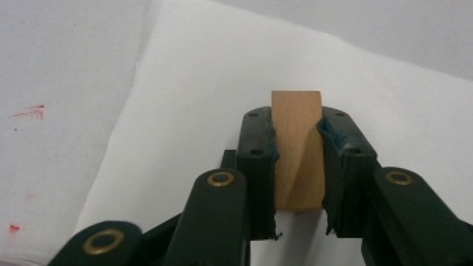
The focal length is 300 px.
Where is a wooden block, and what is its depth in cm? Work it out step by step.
Pixel: (295, 104)
Edges: (296, 92), (300, 209)
Size in pixels = √((300 − 296)² + (209 − 92)²) = 117 px
Physical size ≈ 3.9 cm
Distance from the camera = focal length × physical size / size in pixels = 300 × 3.9 / 117 = 10.0 cm
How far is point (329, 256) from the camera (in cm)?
10.1
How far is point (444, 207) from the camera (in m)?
0.07
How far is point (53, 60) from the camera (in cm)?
12.0
